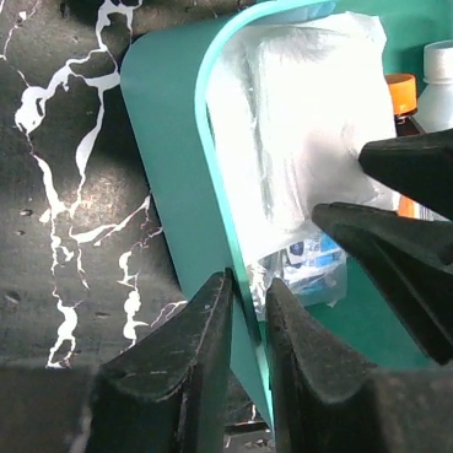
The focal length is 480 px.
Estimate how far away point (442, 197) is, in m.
0.197
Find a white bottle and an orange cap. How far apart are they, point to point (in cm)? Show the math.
White bottle: pixel (452, 101), depth ≈ 26.3 cm
Orange cap: pixel (400, 82), depth ≈ 24.4 cm
Difference in the image plane ≈ 3.4 cm
Depth difference = 26.3 - 24.4 = 1.9 cm
Total distance = sqrt(difference in the image plane^2 + depth difference^2) = sqrt(3.4^2 + 1.9^2) = 3.9 cm
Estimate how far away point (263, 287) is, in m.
0.214
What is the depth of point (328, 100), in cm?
20.2
